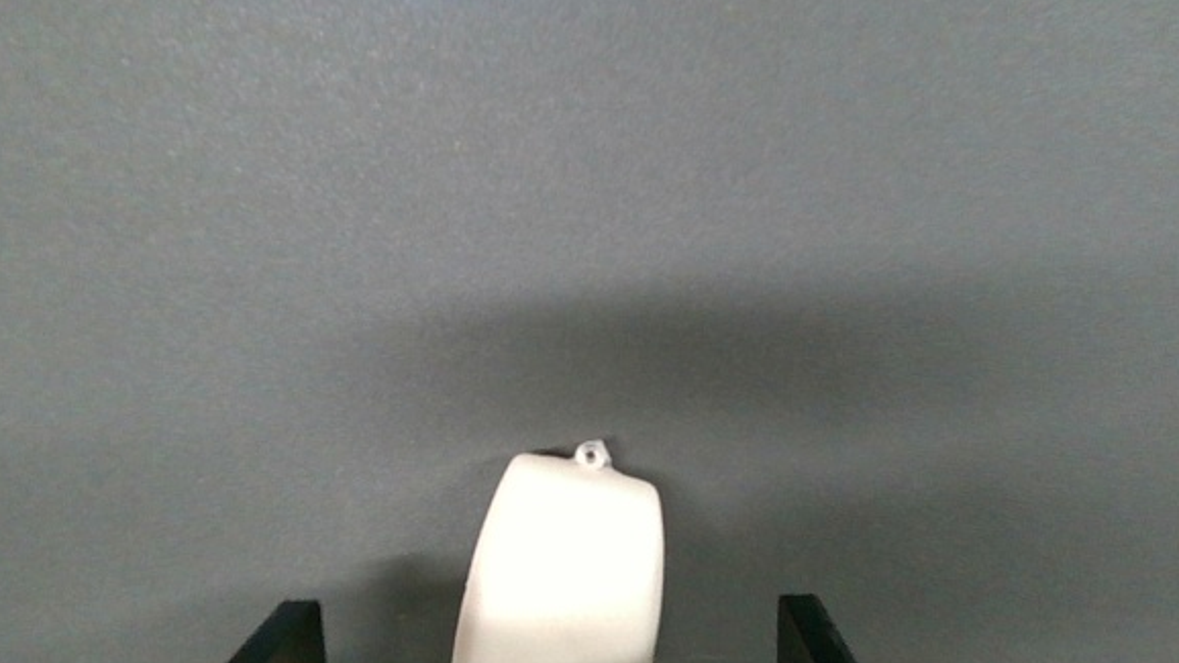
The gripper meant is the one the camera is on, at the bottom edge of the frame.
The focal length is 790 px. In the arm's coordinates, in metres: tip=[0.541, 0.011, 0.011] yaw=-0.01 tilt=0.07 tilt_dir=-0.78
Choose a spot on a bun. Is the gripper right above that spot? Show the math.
Bun: pixel (561, 617)
Where the gripper would land: (554, 650)
Gap right in the image ≈ 0.002 m
Gap up in the image ≈ 0.016 m
Image right, in the arm's axes = (cos(yaw), sin(yaw)) = (cos(-0.01), sin(-0.01)) = (1.000, -0.010)
Image up, in the arm's axes = (-sin(yaw), cos(yaw)) = (0.010, 1.000)
Move = gap right × image right + gap up × image up = 0.002 × (1.000, -0.010) + 0.016 × (0.010, 1.000) = (0.002, 0.016) m
Target = tip + move = (0.541, 0.011) + (0.002, 0.016) = (0.543, 0.027) m
Length of the move = √(0.002² + 0.016²) = 0.016 m
Lined up (within 0.02 m)? 0.016 < 0.02, so yes
